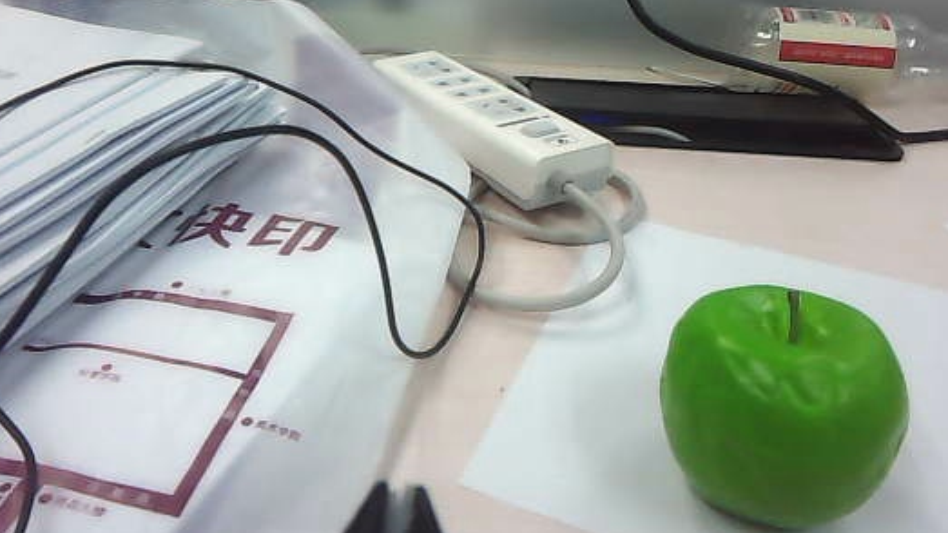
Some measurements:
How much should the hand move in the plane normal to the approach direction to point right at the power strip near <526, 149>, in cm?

3.1 cm right and 12.6 cm down.

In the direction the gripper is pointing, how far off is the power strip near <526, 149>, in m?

0.328 m.

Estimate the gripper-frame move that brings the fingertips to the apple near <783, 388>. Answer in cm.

10.1 cm right, 10.2 cm down and 12.5 cm forward.

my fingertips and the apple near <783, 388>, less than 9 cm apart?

No.

